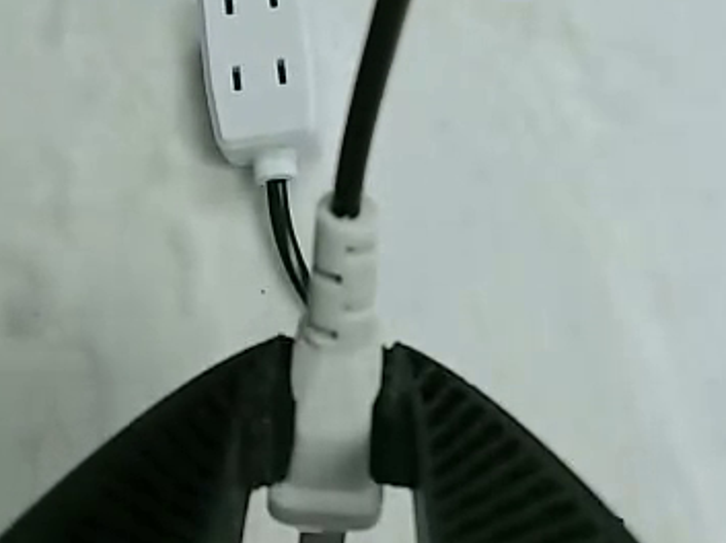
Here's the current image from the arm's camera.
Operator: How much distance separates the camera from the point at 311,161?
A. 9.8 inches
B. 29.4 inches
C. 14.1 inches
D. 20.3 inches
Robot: A
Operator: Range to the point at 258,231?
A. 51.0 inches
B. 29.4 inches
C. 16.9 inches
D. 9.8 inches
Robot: D
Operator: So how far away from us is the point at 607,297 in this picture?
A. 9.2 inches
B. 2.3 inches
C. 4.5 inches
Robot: A
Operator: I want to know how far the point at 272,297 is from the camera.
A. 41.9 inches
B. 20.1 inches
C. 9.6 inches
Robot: C
